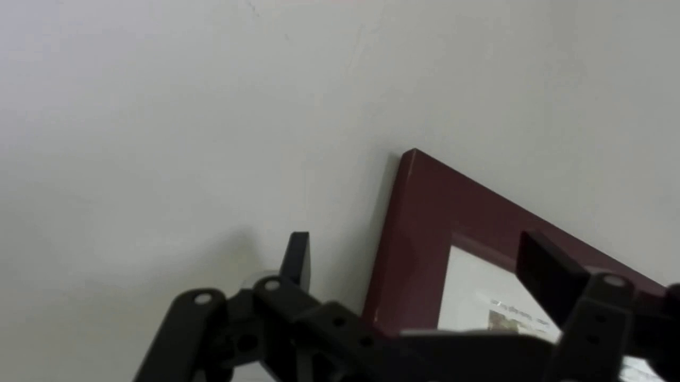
what's the real distance point <81, 300> to point <397, 250>
No need to be exact. 0.13 m
distance camera point <512, 174>
No need to be exact. 0.27 m
Depth ordering question: point <105, 119> in front of point <460, 153> relative to the camera? yes
Which sits further from the lens, point <294, 185> or point <75, 143>? point <294, 185>
Point <397, 250> or point <81, 300>, farther from camera? point <397, 250>
